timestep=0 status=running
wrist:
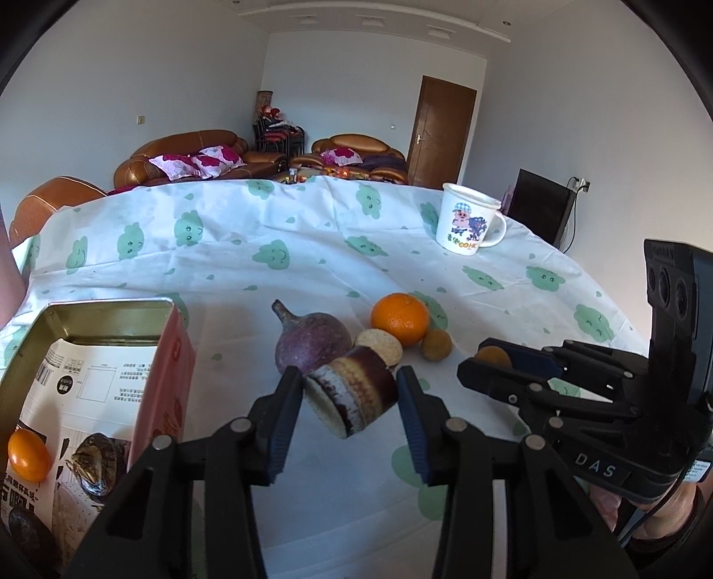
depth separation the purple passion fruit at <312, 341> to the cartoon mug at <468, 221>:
21.5 cm
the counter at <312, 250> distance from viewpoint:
32.4 cm
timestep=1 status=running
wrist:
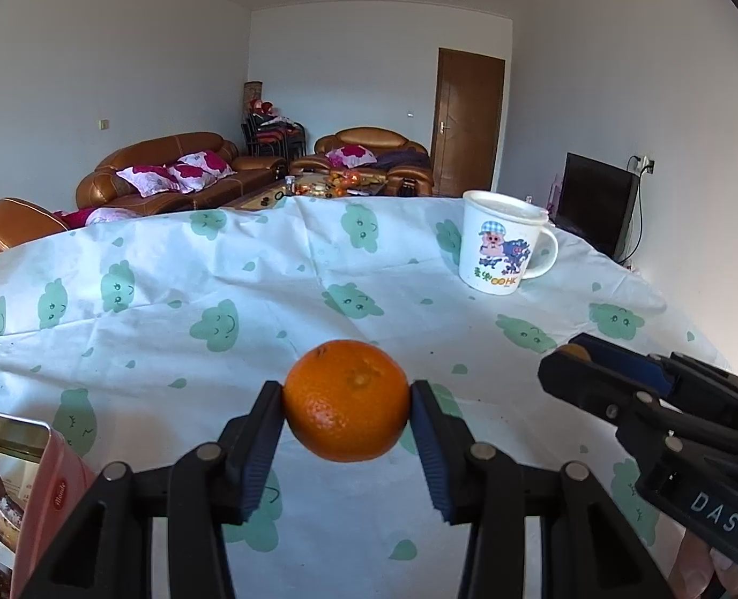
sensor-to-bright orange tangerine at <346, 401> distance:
10.0 cm
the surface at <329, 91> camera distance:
369.6 cm
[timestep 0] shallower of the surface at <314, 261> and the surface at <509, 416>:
the surface at <509, 416>
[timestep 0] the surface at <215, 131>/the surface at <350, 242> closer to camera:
the surface at <350, 242>
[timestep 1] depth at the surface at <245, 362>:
22.4 cm
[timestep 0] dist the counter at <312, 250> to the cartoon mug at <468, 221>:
23.5 cm
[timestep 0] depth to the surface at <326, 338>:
15.5 cm
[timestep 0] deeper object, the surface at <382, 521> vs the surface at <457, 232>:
the surface at <457, 232>
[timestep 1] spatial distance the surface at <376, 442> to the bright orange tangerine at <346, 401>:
1.7 cm
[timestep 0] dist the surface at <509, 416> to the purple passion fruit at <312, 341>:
15.7 cm
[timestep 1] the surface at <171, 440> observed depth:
15.6 cm
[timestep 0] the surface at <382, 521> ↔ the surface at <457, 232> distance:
38.9 cm
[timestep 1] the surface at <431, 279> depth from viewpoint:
36.3 cm
